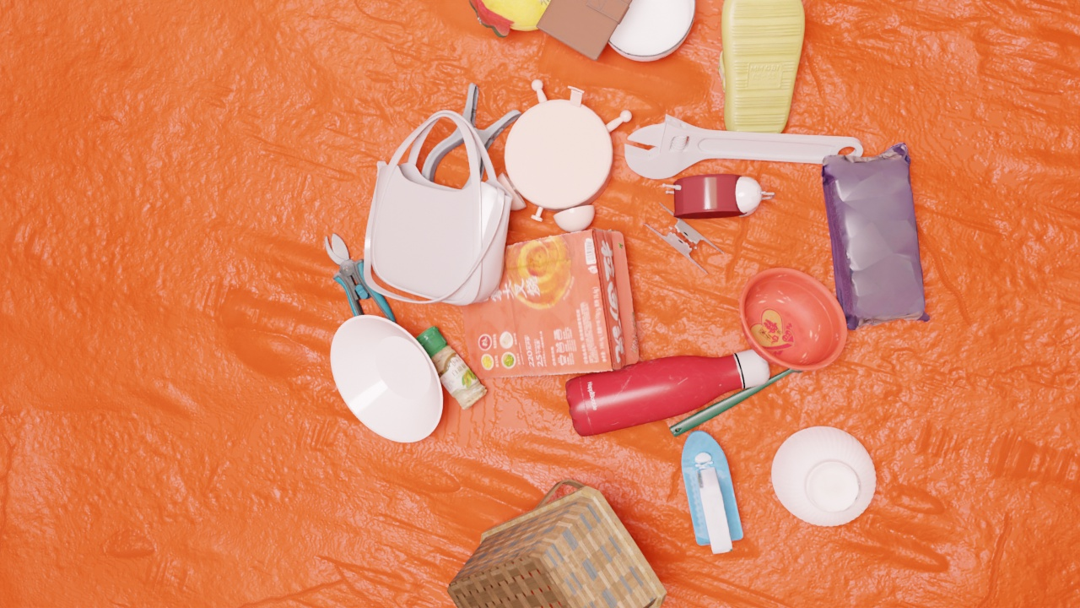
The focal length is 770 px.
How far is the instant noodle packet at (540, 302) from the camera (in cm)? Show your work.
Edge pixels: (462, 309), (634, 309)
True span across the view ~ 20.8 cm
Span in pixels = 634 - 462 = 172 px
Depth = focal length * true span / span in pixels = 770 * 20.8 / 172 = 93.1 cm
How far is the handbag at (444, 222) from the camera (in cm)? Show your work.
Edge pixels: (446, 109), (444, 303)
True span across the view ~ 23.2 cm
Span in pixels = sqrt((446 - 444)**2 + (303 - 109)**2) = 194 px
Depth = focal length * true span / span in pixels = 770 * 23.2 / 194 = 92.1 cm
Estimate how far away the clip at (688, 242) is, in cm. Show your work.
Edge pixels: (659, 203), (723, 253)
True span across the view ~ 9.7 cm
Span in pixels = sqrt((723 - 659)**2 + (253 - 203)**2) = 81 px
Depth = focal length * true span / span in pixels = 770 * 9.7 / 81 = 92.2 cm
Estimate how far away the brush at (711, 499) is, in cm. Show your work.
Edge pixels: (697, 430), (724, 552)
True span across the view ~ 14.9 cm
Span in pixels = sqrt((724 - 697)**2 + (552 - 430)**2) = 125 px
Depth = focal length * true span / span in pixels = 770 * 14.9 / 125 = 91.8 cm
